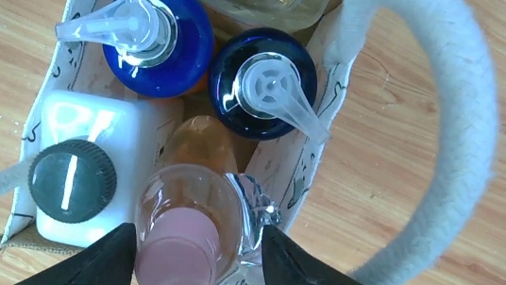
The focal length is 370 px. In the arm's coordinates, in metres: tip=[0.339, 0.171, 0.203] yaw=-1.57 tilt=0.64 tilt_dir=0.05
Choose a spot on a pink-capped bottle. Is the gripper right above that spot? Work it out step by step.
Pink-capped bottle: pixel (190, 207)
Going straight down, the gripper lands at: (197, 233)
Gap right in the picture ~ -0.003 m
Gap up in the picture ~ 0.010 m
Picture right, in the arm's axes = (cos(yaw), sin(yaw)) = (cos(-1.57), sin(-1.57)) = (0.001, -1.000)
Picture up, in the arm's axes = (-sin(yaw), cos(yaw)) = (1.000, 0.001)
Move = gap right * picture right + gap up * picture up = -0.003 * (0.001, -1.000) + 0.010 * (1.000, 0.001) = (0.010, 0.003) m
New position = tip + move = (0.339, 0.171) + (0.010, 0.003) = (0.349, 0.174) m
Length of the move = sqrt(0.010**2 + 0.003**2) = 0.010 m
Lined up (within 0.02 m)? 0.010 < 0.02, so yes
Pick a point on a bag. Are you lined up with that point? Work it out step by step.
Bag: pixel (284, 163)
Going straight down, the gripper lands at: (197, 233)
Gap right in the picture ~ 0.044 m
Gap up in the picture ~ 0.018 m
Picture right, in the arm's axes = (cos(yaw), sin(yaw)) = (cos(-1.57), sin(-1.57)) = (0.001, -1.000)
Picture up, in the arm's axes = (-sin(yaw), cos(yaw)) = (1.000, 0.001)
Move = gap right * picture right + gap up * picture up = 0.044 * (0.001, -1.000) + 0.018 * (1.000, 0.001) = (0.018, -0.044) m
New position = tip + move = (0.339, 0.171) + (0.018, -0.044) = (0.357, 0.127) m
Length of the move = sqrt(0.018**2 + (-0.044)**2) = 0.048 m
Lined up (within 0.02 m)? 0.048 >= 0.02, so no
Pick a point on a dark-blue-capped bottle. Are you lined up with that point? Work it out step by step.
Dark-blue-capped bottle: pixel (154, 31)
Going straight down, the gripper lands at: (197, 233)
Gap right in the picture ~ -0.016 m
Gap up in the picture ~ 0.078 m
Picture right, in the arm's axes = (cos(yaw), sin(yaw)) = (cos(-1.57), sin(-1.57)) = (0.001, -1.000)
Picture up, in the arm's axes = (-sin(yaw), cos(yaw)) = (1.000, 0.001)
Move = gap right * picture right + gap up * picture up = -0.016 * (0.001, -1.000) + 0.078 * (1.000, 0.001) = (0.078, 0.016) m
New position = tip + move = (0.339, 0.171) + (0.078, 0.016) = (0.417, 0.187) m
Length of the move = sqrt(0.078**2 + 0.016**2) = 0.080 m
Lined up (within 0.02 m)? 0.080 >= 0.02, so no
